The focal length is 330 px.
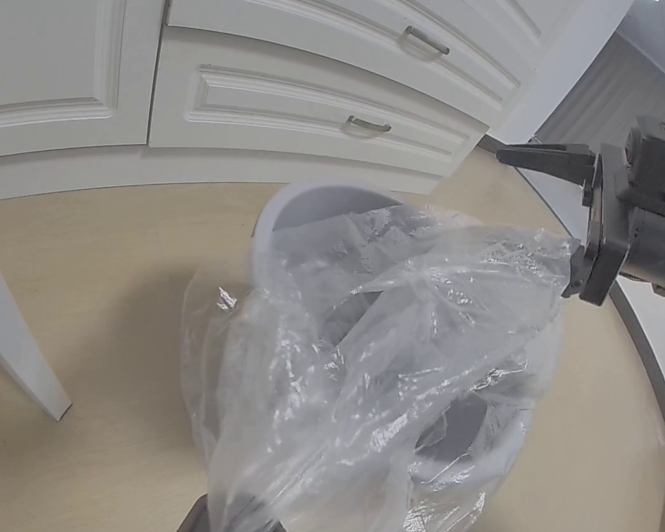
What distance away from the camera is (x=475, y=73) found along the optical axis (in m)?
0.640

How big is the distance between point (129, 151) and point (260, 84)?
0.724 feet

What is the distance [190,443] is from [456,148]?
0.886 m

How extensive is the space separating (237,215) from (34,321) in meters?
0.361

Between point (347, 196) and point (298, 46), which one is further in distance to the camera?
point (298, 46)

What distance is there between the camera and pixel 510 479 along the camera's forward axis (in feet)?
1.612

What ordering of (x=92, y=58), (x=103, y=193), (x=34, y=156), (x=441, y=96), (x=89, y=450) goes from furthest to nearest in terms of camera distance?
(x=441, y=96), (x=103, y=193), (x=34, y=156), (x=92, y=58), (x=89, y=450)

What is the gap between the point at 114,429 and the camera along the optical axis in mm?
250

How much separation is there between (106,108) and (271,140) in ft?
0.905

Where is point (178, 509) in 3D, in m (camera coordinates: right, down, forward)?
(-0.137, 0.237, 0.236)

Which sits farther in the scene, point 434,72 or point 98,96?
point 434,72

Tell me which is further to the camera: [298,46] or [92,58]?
[298,46]

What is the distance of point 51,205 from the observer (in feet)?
1.233

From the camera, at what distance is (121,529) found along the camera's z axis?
194 millimetres

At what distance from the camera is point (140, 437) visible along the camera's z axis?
260mm

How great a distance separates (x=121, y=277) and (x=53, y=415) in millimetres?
202

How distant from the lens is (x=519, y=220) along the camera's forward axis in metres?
1.440

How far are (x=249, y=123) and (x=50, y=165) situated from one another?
0.314 metres

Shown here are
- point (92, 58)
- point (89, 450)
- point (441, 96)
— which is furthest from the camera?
point (441, 96)

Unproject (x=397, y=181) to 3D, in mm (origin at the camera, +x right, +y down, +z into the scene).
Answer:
(168, -216, 863)

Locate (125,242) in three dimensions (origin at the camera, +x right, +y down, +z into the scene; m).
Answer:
(-0.286, -0.044, 0.403)

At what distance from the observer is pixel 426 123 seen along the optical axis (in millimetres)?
719

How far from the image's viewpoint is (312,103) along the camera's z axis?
0.540m
